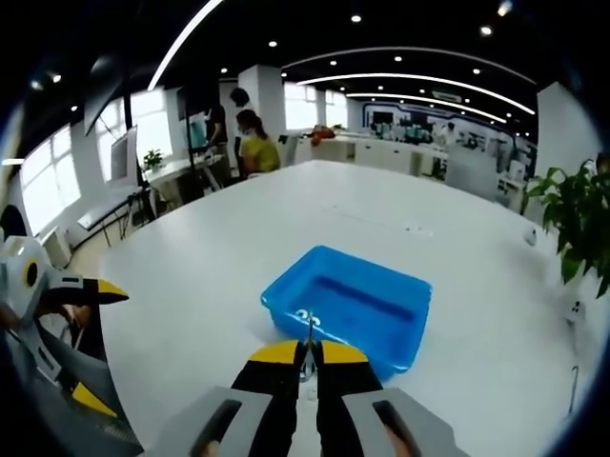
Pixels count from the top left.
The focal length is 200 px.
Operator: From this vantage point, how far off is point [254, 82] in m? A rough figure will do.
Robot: 2.9
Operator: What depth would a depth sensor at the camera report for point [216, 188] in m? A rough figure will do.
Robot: 2.1
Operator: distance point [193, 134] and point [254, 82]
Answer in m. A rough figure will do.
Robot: 2.7
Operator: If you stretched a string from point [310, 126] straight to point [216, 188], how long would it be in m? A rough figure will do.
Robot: 4.3
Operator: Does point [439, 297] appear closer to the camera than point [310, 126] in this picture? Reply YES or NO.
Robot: YES.
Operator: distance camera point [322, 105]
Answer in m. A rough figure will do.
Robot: 5.0
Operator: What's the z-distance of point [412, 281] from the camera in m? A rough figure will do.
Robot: 0.2
